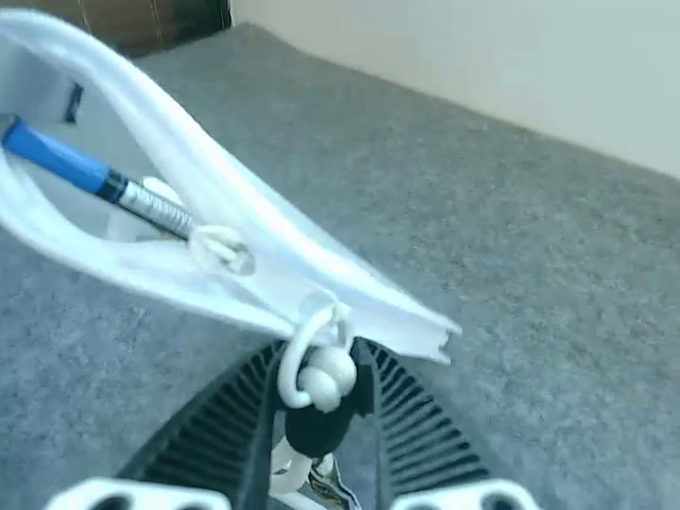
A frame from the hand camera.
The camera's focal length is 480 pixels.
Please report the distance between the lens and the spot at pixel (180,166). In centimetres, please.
approximately 11.6 centimetres
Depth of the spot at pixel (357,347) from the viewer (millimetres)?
approximately 125 millimetres
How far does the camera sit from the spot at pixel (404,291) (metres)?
approximately 0.304 metres
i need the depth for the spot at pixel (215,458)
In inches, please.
approximately 3.3 inches
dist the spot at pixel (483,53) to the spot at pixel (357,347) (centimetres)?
approximately 42.6 centimetres
